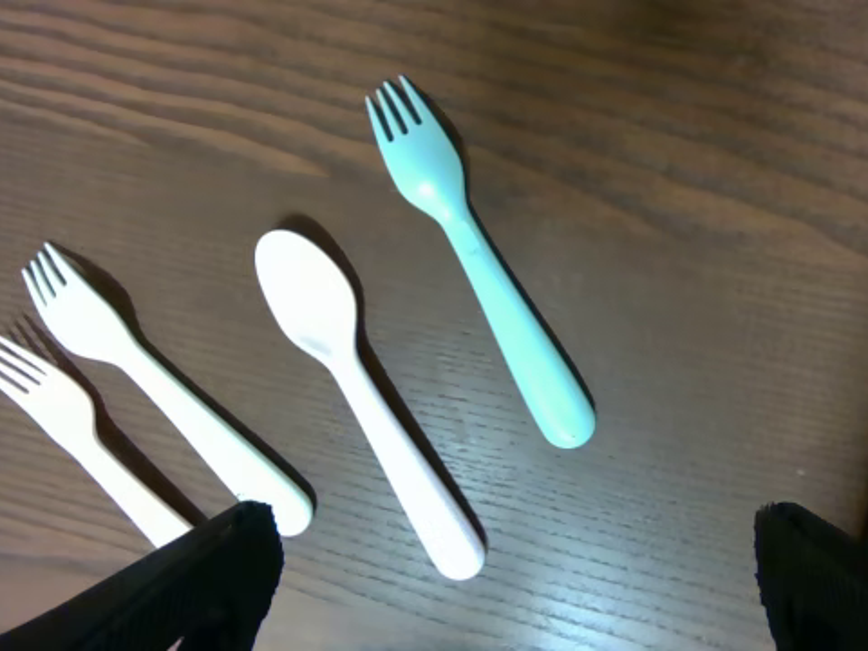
Q: If the camera were centred on the teal fork located at <485, 299> and should pan to centre the smaller white fork located at <69, 434>, which pan direction would be an error, right or left?
A: right
Q: To back off from the larger white fork located at <160, 389>, should the gripper head left or right in the camera's view?
A: right
Q: In a selfie-style mirrored version of this photo, is the larger white fork located at <160, 389> on the left side?
A: no
Q: If the smaller white fork located at <69, 434> were pushed sideways toward the image's middle, would it go left or right?
A: right
